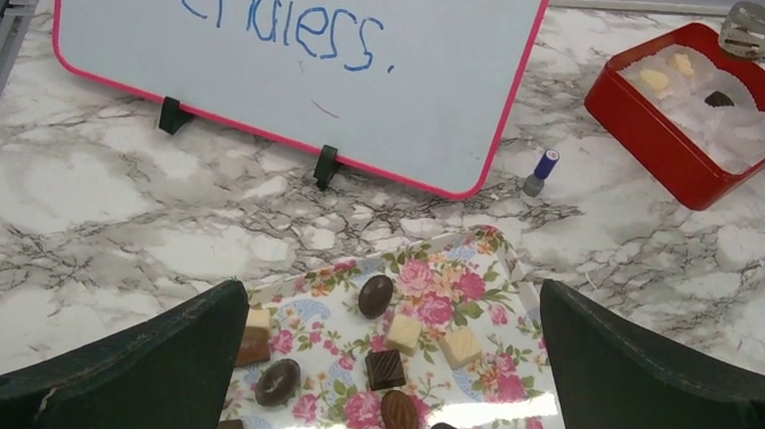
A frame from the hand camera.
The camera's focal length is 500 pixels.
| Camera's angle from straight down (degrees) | 33 deg |
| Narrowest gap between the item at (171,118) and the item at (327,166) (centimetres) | 13.5 cm |
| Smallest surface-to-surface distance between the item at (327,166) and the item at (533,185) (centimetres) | 18.0 cm |
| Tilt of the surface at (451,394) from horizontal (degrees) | 1 deg |
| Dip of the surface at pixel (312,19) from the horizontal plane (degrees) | 49 deg |
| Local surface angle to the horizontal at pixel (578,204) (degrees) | 0 deg |
